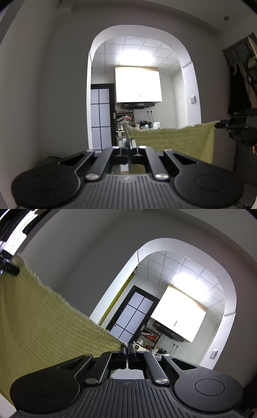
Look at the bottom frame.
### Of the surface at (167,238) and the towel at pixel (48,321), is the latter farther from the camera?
No

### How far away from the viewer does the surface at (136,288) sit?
Approximately 281.0 cm

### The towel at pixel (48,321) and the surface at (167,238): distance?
Approximately 131.0 cm

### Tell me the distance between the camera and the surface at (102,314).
Approximately 121.3 cm

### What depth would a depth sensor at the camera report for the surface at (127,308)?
Approximately 280.4 cm

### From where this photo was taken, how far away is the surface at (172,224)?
Approximately 100.0 cm

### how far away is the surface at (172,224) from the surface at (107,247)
Approximately 80.9 cm

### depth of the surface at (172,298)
Approximately 224.6 cm

